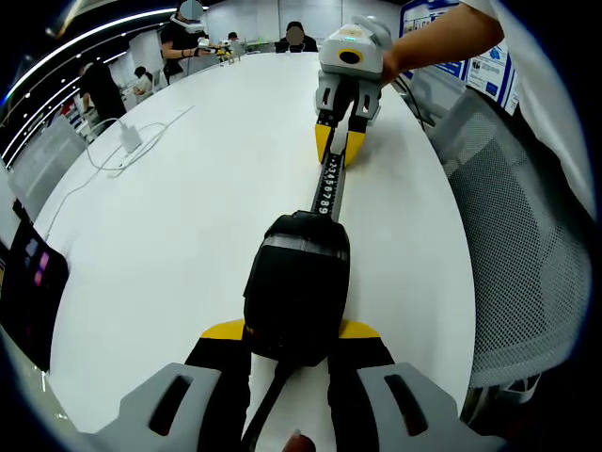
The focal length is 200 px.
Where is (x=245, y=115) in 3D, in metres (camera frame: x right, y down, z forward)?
(-0.100, -0.226, 0.345)

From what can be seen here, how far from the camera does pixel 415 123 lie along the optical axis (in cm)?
34.4

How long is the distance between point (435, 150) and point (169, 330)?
0.498m

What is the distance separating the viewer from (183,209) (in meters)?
0.209

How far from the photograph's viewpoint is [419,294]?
153mm

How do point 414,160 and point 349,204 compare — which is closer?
point 349,204

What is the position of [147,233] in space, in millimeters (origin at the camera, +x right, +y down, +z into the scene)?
(-178, 6, 191)

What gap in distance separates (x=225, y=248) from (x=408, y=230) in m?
0.190

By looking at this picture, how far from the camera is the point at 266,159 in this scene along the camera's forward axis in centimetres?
25.4

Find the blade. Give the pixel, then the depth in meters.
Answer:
(328, 187), 0.208 meters

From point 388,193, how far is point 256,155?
0.180m

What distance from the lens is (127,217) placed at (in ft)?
0.670

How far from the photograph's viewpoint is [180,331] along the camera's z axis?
134mm

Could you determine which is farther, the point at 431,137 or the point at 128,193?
the point at 431,137

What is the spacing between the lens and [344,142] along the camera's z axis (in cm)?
27.8

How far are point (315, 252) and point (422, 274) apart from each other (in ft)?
0.491

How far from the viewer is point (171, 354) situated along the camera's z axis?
4.79 inches

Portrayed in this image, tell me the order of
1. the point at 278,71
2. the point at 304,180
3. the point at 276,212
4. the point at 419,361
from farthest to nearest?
the point at 278,71
the point at 304,180
the point at 276,212
the point at 419,361
